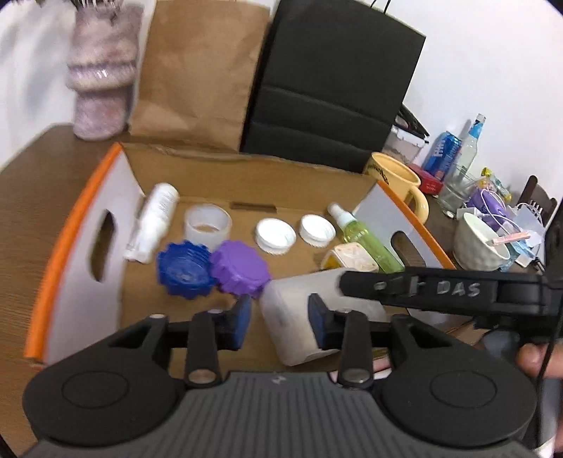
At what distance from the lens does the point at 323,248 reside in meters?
0.30

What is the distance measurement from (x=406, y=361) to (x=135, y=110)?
1.680 ft

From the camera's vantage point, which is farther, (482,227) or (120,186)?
(482,227)

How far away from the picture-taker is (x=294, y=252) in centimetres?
28.2

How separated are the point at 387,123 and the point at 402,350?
461 mm

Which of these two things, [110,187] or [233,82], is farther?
[233,82]

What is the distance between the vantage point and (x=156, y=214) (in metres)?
0.23

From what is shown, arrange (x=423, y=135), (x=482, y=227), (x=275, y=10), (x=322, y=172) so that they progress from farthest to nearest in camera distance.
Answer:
(x=423, y=135) → (x=482, y=227) → (x=275, y=10) → (x=322, y=172)

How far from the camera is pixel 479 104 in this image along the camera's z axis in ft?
1.69

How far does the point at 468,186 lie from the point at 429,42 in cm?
36.9

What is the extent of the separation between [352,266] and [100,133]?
1.471 feet

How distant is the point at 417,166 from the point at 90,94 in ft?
2.52

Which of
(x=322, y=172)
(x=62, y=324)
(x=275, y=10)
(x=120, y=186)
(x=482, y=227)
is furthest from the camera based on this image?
(x=482, y=227)

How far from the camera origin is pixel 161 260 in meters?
0.19

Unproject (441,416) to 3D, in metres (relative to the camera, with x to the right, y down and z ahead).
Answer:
(0.035, 0.039, 0.038)

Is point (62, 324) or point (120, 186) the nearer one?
point (62, 324)

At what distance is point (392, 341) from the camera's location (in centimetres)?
8.4

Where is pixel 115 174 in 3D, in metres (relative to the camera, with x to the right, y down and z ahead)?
(-0.153, -0.056, 0.205)

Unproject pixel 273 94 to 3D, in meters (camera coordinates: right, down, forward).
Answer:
(-0.011, -0.222, 0.377)

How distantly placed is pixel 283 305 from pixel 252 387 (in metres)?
0.12

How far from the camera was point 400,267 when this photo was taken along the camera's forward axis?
0.27 metres

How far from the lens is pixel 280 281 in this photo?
19.3 centimetres

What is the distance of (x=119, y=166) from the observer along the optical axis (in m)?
0.21
